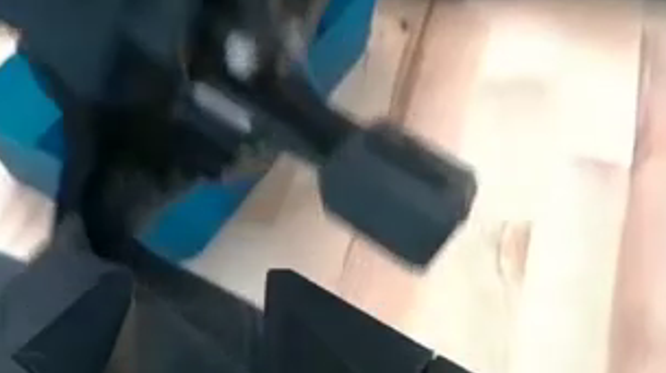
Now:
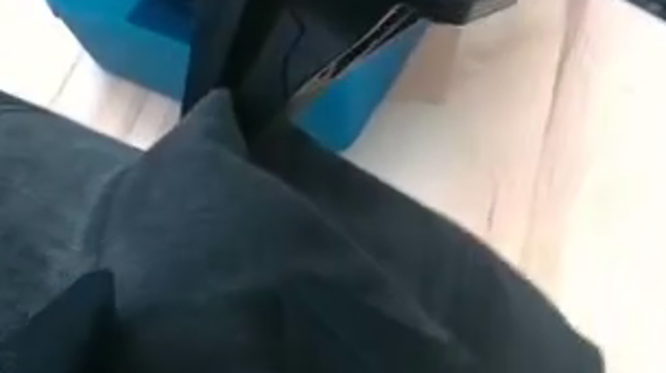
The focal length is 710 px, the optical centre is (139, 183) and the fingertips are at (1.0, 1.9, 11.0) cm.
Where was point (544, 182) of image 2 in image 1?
[340, 290]
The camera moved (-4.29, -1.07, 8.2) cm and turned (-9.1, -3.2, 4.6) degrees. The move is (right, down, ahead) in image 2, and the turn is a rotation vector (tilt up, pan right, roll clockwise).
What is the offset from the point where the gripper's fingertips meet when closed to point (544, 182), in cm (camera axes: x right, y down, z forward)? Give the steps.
Same point in image 1: (340, 290)
Lens distortion: small
Corrected for the turn = (340, 290) rotated by (9.1, 3.2, -4.6) degrees = (385, 159)
Parallax in x = 385 − 544 = -159 px
Pixels from centre = 385 − 139 = 246 px
Depth = (focal length × move right − pixels from centre × move ahead) / parallax = (710 × (-4.29) − 246 × 8.2) / (-159) = (-3045.9 − 2017.2) / (-159) = -5063.1 / (-159) = 31.8 cm
Right of the camera ≈ 18.3 cm
Down from the camera ≈ -0.1 cm
Offset = (right, down, depth) − fingertips = (18.3, -0.1, 31.8) − (1.0, 1.9, 11.0) = (17.3, -2.0, 20.8) cm
Between the fingers? no
